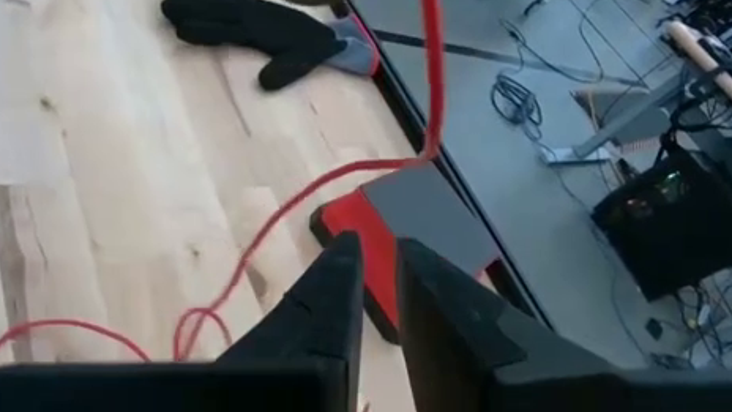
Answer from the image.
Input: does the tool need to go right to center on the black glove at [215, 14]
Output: No
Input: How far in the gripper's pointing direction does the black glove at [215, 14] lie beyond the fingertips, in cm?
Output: 36.2 cm
